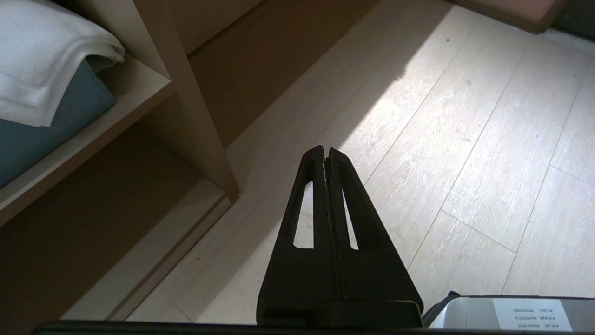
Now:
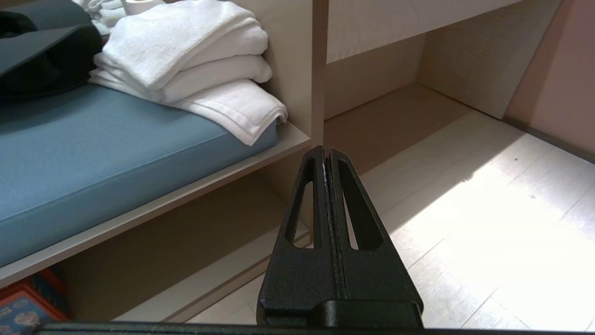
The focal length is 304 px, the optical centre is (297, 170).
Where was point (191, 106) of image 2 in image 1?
out of view
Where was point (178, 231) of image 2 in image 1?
[45, 242]
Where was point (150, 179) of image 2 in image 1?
out of view
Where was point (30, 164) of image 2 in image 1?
out of view
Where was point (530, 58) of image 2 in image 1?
out of view
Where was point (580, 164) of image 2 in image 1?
[510, 33]
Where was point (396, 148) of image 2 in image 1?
[314, 53]
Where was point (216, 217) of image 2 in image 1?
[96, 207]
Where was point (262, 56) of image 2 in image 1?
out of view
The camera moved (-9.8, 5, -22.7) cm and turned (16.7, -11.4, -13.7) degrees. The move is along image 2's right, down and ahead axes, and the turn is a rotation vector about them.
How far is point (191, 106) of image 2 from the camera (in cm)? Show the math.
Match in image 1: out of view, so can't triangulate
Estimated depth ~ 59.0 cm
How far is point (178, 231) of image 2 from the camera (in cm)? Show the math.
Match in image 1: (45, 242)
Lens distortion: small
Corrected for the turn = (45, 242) rotated by (-16.7, 11.4, 13.7) degrees = (99, 272)
Disparity in x = 99 - 178 = -79 px
Pixels from centre = 99 - 297 = -198 px
Depth = (focal length * move right - pixels from centre * move ahead) / disparity = (304 * (-9.8) - (-198) * (-22.7)) / (-79) = (-2979.2 - 4494.6) / (-79) = -7473.8 / (-79) = 94.6 cm
